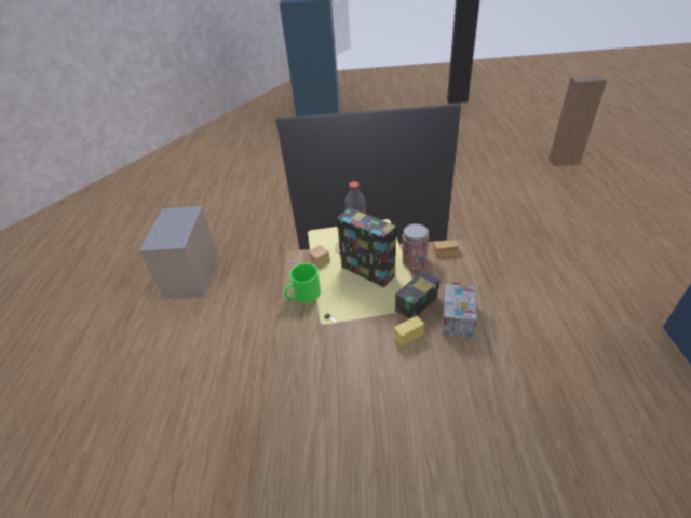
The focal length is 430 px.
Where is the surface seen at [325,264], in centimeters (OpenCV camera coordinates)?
(-6.4, 1.9, 136.6)

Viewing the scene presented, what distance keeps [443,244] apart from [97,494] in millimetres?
1572

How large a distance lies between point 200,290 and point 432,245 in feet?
4.718

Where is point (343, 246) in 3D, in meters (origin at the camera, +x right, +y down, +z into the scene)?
(-0.005, -0.037, 1.284)

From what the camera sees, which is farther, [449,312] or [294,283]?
[294,283]

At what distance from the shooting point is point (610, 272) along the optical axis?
2.289 m

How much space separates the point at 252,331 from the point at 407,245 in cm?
117.3

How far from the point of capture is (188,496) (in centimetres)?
157.3

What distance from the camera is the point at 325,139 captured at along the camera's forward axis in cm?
152.5

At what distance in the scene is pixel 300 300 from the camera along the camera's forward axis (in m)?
1.250

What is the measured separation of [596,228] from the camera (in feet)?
8.455

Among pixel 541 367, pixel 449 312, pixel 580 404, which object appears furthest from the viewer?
pixel 541 367

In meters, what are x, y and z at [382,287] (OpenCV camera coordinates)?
(0.111, 0.086, 1.275)

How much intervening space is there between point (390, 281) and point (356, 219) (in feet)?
0.721

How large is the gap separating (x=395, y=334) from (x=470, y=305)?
0.206 meters

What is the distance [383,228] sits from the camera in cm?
117.7

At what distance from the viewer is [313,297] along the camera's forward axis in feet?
4.085

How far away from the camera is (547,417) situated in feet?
5.601

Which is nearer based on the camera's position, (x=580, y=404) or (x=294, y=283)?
(x=294, y=283)

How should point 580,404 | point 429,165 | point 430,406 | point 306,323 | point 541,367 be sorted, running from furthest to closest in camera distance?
point 541,367 → point 580,404 → point 429,165 → point 306,323 → point 430,406

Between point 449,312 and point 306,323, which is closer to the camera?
point 449,312

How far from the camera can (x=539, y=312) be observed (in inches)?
83.30

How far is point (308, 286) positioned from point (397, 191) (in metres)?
0.654
